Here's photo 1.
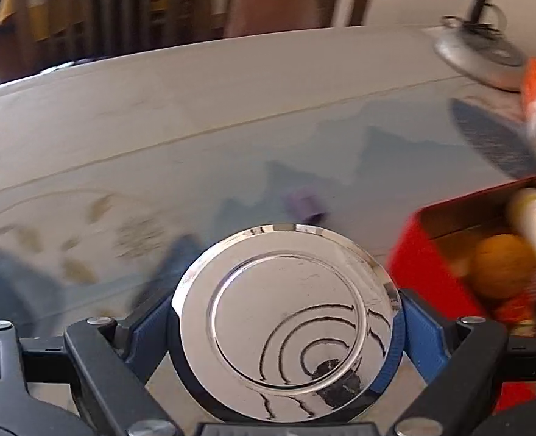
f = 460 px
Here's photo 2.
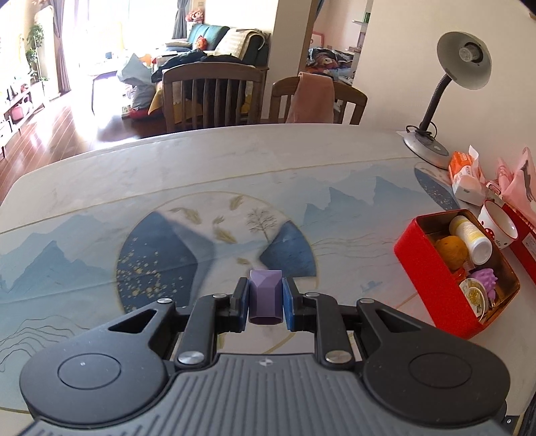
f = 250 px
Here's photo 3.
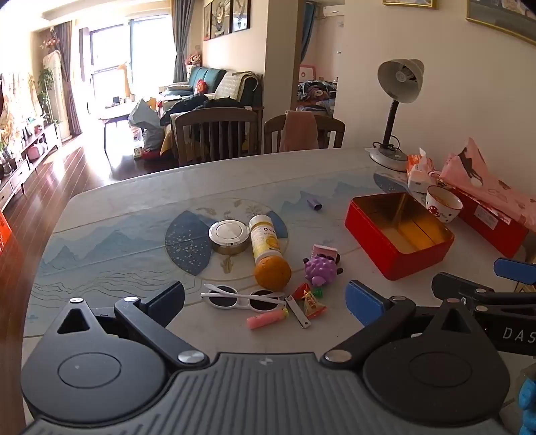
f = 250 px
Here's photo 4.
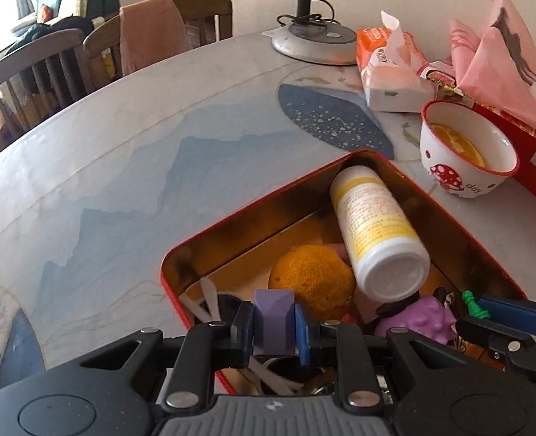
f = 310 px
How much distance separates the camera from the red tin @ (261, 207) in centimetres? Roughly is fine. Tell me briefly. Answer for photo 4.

20 cm, roughly.

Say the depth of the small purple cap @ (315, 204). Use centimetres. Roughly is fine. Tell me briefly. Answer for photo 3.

It's 55 cm away.

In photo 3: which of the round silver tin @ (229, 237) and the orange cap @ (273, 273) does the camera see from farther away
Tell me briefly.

The round silver tin, it's more distant.

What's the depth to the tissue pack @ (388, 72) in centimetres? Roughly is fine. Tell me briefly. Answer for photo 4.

Around 32 cm.

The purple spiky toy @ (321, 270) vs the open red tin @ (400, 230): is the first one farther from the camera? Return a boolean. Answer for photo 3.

false

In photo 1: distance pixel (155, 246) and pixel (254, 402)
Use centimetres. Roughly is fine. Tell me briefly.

About 25 cm.

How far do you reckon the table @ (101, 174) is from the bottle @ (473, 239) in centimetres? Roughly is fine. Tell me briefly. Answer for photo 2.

Roughly 61 cm.

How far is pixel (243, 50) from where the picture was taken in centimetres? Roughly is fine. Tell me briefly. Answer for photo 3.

The camera is 218 cm from pixel (243, 50).

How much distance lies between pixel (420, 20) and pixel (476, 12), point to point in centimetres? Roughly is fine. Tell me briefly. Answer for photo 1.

36 cm

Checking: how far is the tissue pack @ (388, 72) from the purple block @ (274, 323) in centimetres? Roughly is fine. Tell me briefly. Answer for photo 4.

About 33 cm apart.

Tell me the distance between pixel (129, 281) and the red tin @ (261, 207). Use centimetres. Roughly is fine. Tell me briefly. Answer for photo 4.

Looks like 12 cm.

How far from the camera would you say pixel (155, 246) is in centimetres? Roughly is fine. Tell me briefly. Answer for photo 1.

I'd estimate 35 cm.

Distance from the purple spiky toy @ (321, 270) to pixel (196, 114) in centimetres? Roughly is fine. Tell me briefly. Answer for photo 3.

My estimate is 115 cm.

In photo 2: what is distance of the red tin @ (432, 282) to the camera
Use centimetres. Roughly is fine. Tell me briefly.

Approximately 26 cm.

